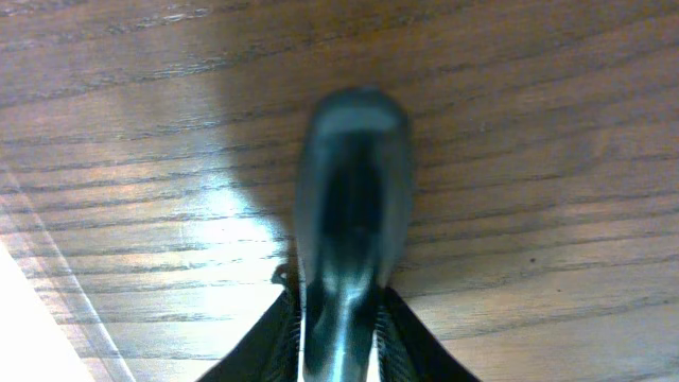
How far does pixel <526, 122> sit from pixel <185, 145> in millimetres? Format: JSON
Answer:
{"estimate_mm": 75}
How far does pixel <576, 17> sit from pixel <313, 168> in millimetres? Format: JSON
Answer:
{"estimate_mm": 59}
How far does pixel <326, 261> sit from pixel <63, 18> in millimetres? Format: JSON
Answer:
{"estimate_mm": 73}
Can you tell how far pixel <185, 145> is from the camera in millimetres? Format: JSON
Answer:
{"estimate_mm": 77}
